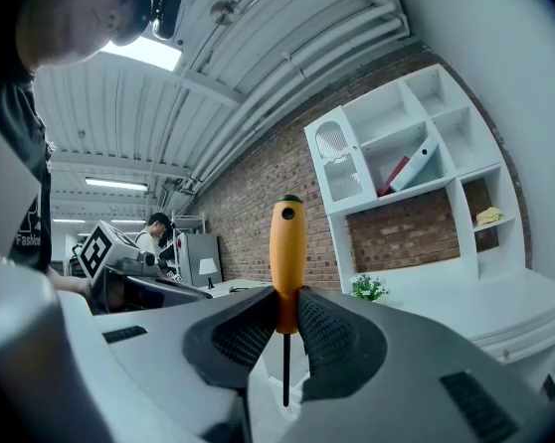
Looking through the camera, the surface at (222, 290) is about 1.524m away.
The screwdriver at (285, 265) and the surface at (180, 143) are 2.816m apart.
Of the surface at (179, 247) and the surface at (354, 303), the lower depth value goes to the surface at (354, 303).
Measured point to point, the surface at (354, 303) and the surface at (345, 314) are 0.015m apart.
